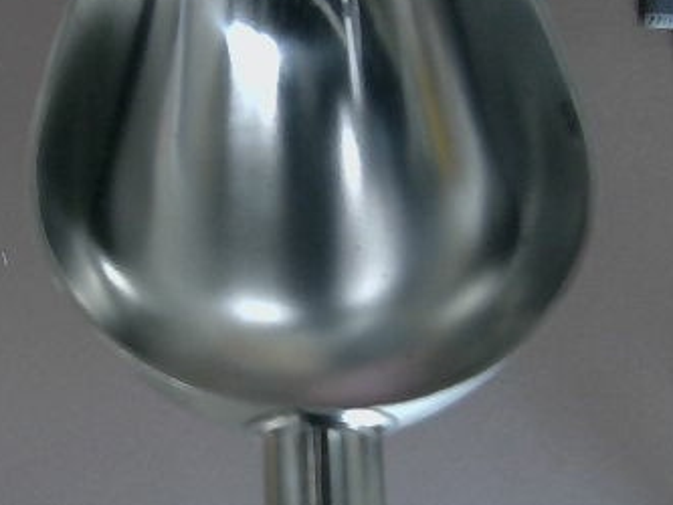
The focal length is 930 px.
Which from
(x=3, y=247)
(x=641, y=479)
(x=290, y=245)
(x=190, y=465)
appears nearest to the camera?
(x=290, y=245)

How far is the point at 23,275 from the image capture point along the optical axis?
0.387 metres

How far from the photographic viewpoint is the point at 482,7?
0.482 ft

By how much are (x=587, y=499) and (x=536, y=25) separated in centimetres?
37.7

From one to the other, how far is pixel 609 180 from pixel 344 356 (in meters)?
0.340

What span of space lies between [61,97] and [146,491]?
0.309 meters

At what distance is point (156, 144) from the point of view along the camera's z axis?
0.450 feet

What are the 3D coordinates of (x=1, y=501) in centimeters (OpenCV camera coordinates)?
(-15.2, 11.3, 40.8)

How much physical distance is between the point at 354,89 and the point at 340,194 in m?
0.015

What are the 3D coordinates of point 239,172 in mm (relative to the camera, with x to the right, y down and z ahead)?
(-14, -11, 134)

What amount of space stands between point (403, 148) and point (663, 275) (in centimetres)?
35.7

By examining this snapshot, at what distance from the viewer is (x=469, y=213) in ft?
0.456

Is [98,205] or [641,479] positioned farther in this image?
[641,479]

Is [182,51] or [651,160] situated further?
[651,160]

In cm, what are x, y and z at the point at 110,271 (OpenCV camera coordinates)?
(-3.4, 0.3, 13.8)

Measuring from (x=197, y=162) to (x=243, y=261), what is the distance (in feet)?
0.054

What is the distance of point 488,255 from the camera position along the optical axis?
0.140 metres

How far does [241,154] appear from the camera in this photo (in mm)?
134

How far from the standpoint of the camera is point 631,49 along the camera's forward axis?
430 millimetres

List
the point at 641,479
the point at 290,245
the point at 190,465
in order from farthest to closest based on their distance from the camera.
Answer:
the point at 641,479 > the point at 190,465 > the point at 290,245

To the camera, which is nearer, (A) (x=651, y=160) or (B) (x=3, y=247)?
(B) (x=3, y=247)

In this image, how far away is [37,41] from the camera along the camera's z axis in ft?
1.207

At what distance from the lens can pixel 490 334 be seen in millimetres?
139
